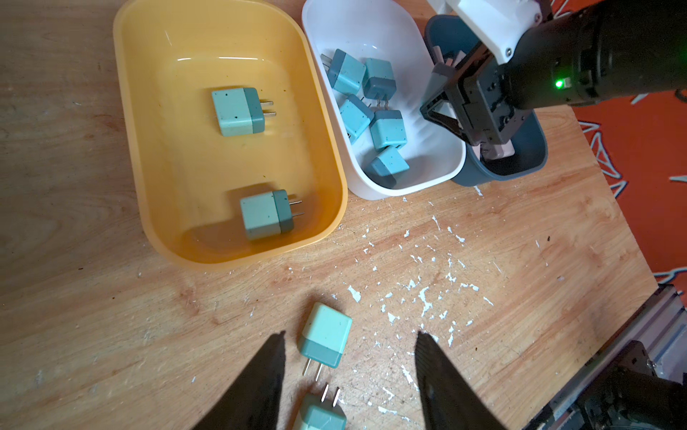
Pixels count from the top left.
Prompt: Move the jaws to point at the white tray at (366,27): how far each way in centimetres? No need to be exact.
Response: right by 3 / up by 15

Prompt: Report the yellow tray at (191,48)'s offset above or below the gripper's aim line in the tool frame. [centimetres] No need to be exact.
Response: up by 12

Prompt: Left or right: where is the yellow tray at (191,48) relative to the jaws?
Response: left

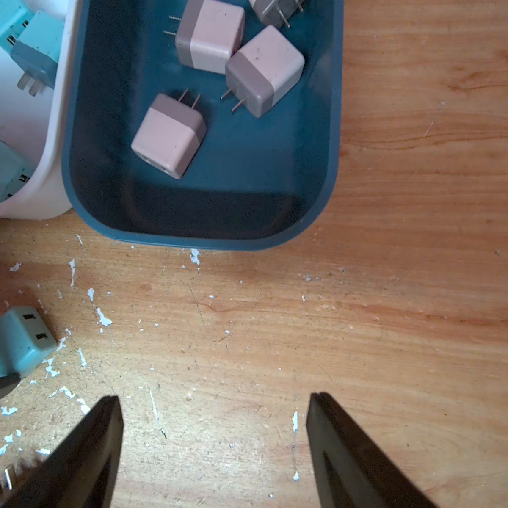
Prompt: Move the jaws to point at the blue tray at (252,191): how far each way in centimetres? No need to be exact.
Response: right by 3 / up by 2

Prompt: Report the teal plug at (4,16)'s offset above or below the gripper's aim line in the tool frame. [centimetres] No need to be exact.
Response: up by 14

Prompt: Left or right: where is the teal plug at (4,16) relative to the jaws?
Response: left

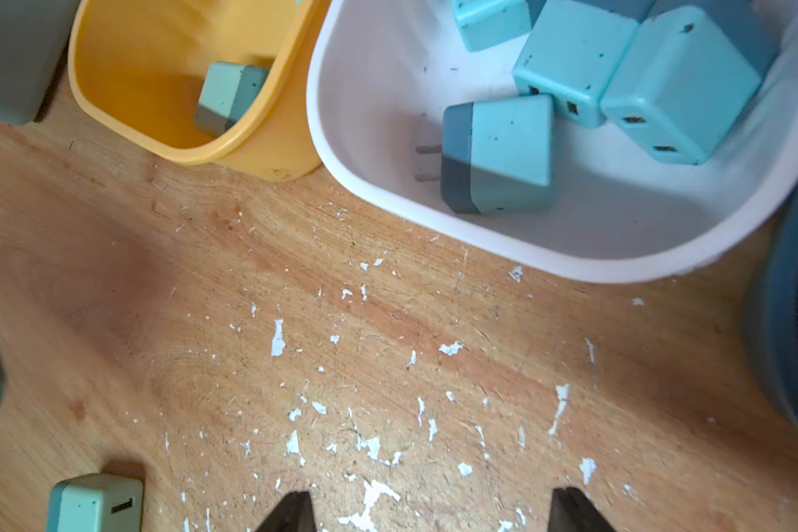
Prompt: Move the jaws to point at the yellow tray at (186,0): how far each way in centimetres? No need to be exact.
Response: left by 16 / up by 12

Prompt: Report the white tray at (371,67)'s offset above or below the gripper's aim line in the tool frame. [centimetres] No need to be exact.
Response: up by 8

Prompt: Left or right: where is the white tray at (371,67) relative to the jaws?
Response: left

